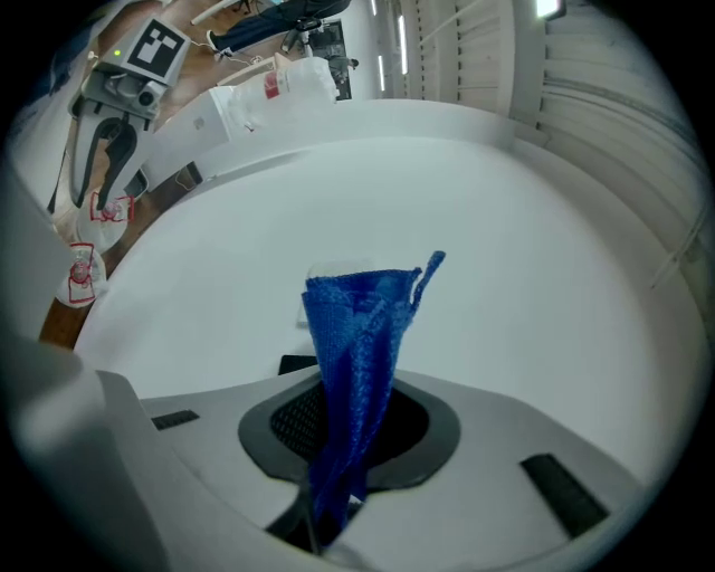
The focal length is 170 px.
> At what distance from the camera does the spot at pixel <332, 126> appear? (Unit: m) Leave out the unit.
0.880
> Looking at this photo, is the spot at pixel <444, 153> farther from the camera than the panel near <296, 365>? Write 1 for yes and 0 for no.
1
> How far away from the viewer does the spot at pixel <250, 277> sit? (Unit: m) Leave out the unit.
0.214
> Checking: how far is the spot at pixel <491, 277> from my camera right now? (Unit: m) Leave out the unit.
0.181
